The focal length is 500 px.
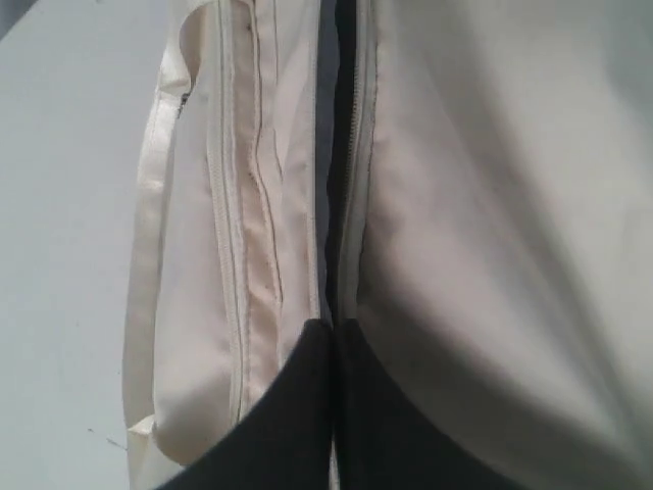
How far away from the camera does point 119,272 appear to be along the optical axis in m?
0.34

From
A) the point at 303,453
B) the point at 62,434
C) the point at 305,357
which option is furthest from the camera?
the point at 62,434

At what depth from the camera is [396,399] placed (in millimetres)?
82

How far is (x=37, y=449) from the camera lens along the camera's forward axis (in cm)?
32.4

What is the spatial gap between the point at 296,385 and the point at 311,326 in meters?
0.03

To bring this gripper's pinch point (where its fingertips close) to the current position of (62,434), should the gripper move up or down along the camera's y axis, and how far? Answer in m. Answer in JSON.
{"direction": "down", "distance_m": 0.104}

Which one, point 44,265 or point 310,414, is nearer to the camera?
point 310,414

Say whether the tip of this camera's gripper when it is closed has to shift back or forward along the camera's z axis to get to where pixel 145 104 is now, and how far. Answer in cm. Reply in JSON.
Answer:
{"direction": "forward", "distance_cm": 23.9}

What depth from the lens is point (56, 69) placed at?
0.38 metres

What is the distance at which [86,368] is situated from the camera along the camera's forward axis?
0.33 metres

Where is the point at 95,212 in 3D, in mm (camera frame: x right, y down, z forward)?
(-159, -6, 350)

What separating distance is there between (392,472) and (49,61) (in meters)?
0.42

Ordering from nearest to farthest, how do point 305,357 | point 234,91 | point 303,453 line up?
1. point 303,453
2. point 305,357
3. point 234,91

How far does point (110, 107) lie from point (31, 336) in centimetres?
16.5

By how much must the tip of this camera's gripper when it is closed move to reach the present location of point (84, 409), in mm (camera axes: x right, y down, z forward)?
(-156, 89, 207)

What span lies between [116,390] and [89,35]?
259 millimetres

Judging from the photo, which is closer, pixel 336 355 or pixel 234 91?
pixel 336 355

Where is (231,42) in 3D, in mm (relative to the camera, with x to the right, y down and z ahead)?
(-39, -74, 208)

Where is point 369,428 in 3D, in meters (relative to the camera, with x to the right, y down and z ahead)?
(0.007, 0.030, 0.073)

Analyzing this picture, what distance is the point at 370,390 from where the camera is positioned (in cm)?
8.4

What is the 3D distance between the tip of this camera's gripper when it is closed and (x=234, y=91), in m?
0.13

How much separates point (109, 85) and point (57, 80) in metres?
0.04

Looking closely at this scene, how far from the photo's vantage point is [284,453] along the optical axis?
6.7cm

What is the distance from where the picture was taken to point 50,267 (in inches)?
13.63

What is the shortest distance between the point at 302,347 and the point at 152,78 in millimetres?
315

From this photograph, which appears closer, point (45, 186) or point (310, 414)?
point (310, 414)

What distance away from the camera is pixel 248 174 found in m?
0.20
